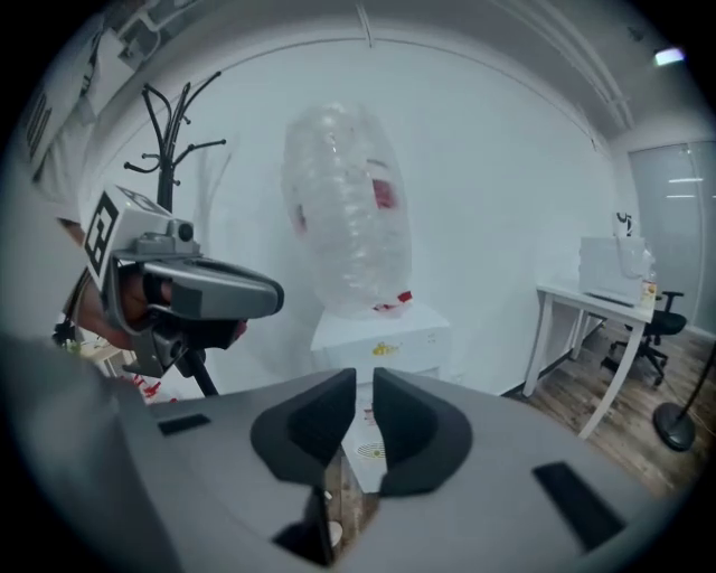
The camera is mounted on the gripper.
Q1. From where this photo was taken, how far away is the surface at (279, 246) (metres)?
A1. 0.551

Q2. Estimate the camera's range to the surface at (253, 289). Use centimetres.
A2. 11.1

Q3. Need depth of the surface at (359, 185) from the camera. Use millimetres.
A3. 287

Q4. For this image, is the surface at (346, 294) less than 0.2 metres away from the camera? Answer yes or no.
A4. No

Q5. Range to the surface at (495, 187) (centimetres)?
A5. 55.6

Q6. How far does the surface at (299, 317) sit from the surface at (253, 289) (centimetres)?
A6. 52.1

